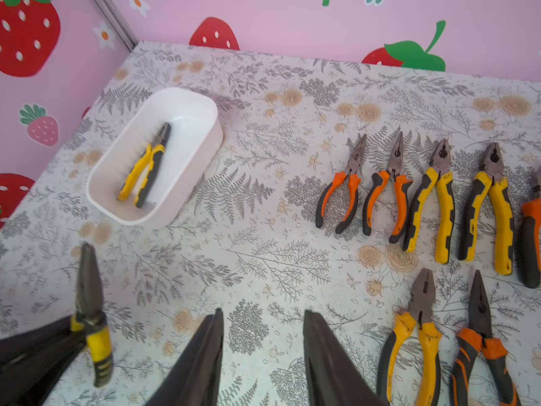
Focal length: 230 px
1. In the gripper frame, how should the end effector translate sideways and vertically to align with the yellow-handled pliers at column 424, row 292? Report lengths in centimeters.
right by 19.9, down by 13.1
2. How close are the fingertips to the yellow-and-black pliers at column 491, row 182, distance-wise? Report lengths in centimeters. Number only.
39.0
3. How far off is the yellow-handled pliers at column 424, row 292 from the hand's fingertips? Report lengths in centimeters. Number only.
27.6
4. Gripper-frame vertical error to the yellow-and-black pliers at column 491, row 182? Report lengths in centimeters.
down by 3.2
